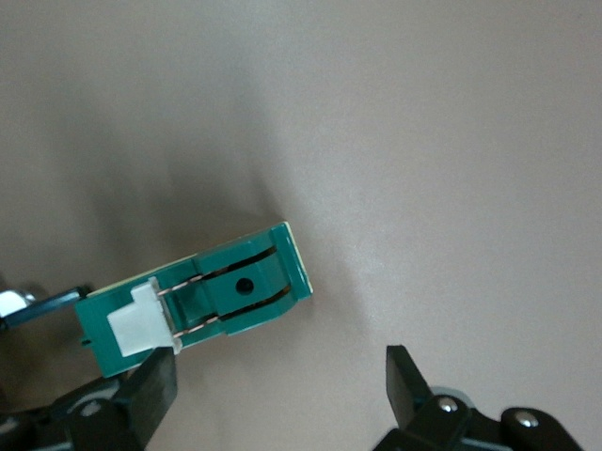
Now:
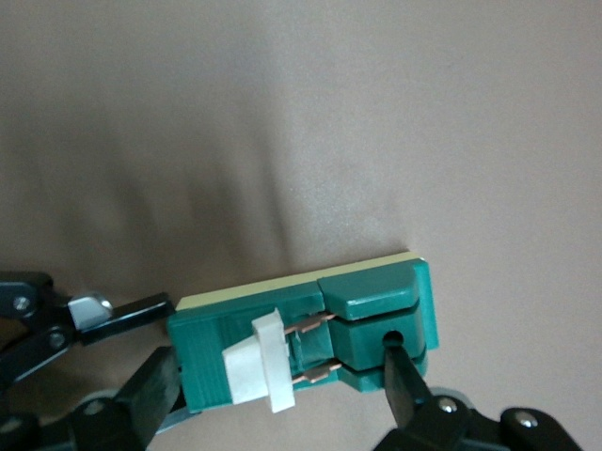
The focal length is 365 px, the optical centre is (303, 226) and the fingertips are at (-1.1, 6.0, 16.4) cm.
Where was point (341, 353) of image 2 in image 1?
[212, 306]
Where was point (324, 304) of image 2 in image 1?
[195, 268]
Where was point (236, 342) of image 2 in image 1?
[119, 308]
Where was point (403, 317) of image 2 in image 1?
[251, 265]
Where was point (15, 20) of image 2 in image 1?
out of view
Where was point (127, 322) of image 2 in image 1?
[44, 308]
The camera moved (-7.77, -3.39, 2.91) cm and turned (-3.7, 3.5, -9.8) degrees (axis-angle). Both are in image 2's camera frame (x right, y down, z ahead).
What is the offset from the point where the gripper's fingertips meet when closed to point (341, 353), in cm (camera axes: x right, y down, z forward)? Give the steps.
Same point in image 1: (212, 306)
Lens distortion: small
With the camera's turn undone = (212, 306) rotated by (3.7, -3.5, 9.8) degrees = (179, 264)
Parallax in x = 179 − 341 = -162 px
Pixels from centre = 179 − 303 = -124 px
Depth = (focal length × move right − pixels from centre × move ahead) / parallax = (365 × (-7.77) − (-124) × 2.91) / (-162) = (-2836.05 − (-360.84)) / (-162) = -2475.21 / (-162) = 15.3 cm
Right of the camera = (x − centre x) × depth / focal length = (341 − 303) × 15.3 / 365 = 1.6 cm
Down from the camera = (y − centre y) × depth / focal length = (353 − 226) × 15.3 / 365 = 5.3 cm
From the fingertips = (right, down, depth) − fingertips = (1.6, 5.3, 15.3) − (-1.1, 6.0, 16.4) = (2.7, -0.7, -1.1) cm
If I closed now, would that point be between the fingertips? maybe
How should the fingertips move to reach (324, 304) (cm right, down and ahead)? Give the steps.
Same point in image 1: (195, 268)
Lens distortion: small
With the camera's turn undone = (195, 268) rotated by (3.7, -3.5, 9.8) degrees = (167, 224)
Parallax in x = 167 − 324 = -157 px
Pixels from centre = 167 − 303 = -136 px
Depth = (focal length × move right − pixels from centre × move ahead) / parallax = (365 × (-7.77) − (-136) × 2.91) / (-157) = (-2836.05 − (-395.76)) / (-157) = -2440.29 / (-157) = 15.5 cm
Right of the camera = (x − centre x) × depth / focal length = (324 − 303) × 15.5 / 365 = 0.9 cm
Down from the camera = (y − centre y) × depth / focal length = (304 − 226) × 15.5 / 365 = 3.3 cm
From the fingertips = (right, down, depth) − fingertips = (0.9, 3.3, 15.5) − (-1.1, 6.0, 16.4) = (2.0, -2.7, -0.9) cm
If I closed now, would that point be between the fingertips? no
